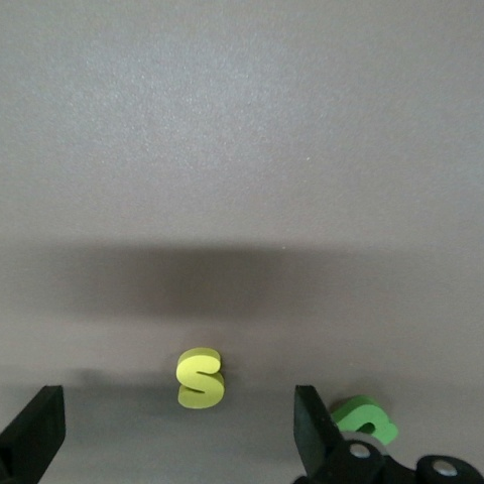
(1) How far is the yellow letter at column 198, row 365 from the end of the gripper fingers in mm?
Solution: 14 mm.
